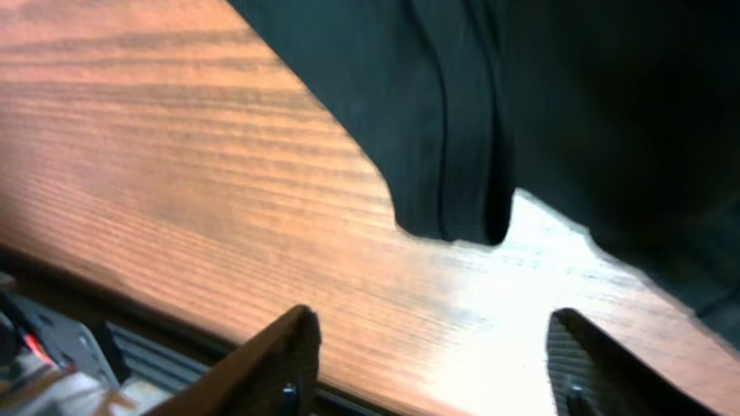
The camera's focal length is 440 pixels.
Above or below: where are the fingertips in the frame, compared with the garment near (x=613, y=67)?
The fingertips appear below the garment near (x=613, y=67) in the frame.
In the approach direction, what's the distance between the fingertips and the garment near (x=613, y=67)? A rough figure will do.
Close to 42 millimetres.
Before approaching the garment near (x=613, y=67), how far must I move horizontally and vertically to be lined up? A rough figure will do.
That's 46 millimetres right and 48 millimetres up.
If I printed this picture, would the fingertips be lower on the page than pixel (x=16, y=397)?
No.
